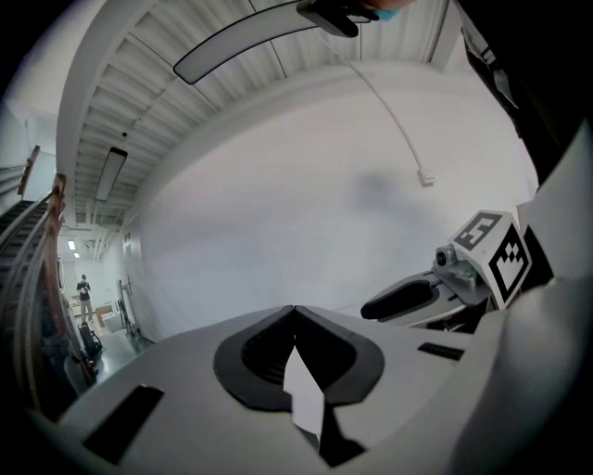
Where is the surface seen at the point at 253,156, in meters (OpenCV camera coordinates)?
(-0.276, -0.562, 0.853)

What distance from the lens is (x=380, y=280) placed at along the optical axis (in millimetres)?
638

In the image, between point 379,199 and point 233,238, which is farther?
point 233,238

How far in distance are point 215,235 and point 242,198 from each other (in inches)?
13.07

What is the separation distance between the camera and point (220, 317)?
922 mm

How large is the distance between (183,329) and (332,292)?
61.64 inches

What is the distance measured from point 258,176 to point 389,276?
3.135 ft

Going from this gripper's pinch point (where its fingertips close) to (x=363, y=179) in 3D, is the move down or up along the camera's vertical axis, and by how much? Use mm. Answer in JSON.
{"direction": "up", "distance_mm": 369}

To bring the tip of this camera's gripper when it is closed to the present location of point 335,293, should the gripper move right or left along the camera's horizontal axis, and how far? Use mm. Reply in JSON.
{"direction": "right", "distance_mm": 215}

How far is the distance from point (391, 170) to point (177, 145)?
6.847 feet

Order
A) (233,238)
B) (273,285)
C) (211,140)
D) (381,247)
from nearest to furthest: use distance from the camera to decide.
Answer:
(381,247), (273,285), (233,238), (211,140)

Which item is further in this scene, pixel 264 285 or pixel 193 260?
pixel 193 260

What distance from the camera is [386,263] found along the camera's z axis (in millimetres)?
631

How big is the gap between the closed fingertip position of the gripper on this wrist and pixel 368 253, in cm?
66.2

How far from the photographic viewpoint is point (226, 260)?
0.898 meters

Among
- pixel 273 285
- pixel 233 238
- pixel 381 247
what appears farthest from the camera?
pixel 233 238

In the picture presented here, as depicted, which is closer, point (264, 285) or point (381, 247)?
point (381, 247)

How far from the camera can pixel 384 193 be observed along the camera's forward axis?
637 mm

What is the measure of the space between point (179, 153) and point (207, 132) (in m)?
0.448

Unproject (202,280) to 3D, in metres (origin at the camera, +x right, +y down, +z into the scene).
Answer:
(-0.727, 0.333, 0.971)

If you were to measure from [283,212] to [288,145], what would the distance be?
1.454ft

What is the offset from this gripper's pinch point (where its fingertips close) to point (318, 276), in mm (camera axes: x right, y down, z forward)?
(122, 152, 619)

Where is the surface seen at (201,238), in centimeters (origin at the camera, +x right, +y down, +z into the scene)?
(-71.8, 0.1, 97.2)

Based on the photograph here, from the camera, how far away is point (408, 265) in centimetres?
59.7

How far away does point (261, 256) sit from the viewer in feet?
2.697

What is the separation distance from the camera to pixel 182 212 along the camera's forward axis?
3.452ft

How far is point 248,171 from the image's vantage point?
0.858m
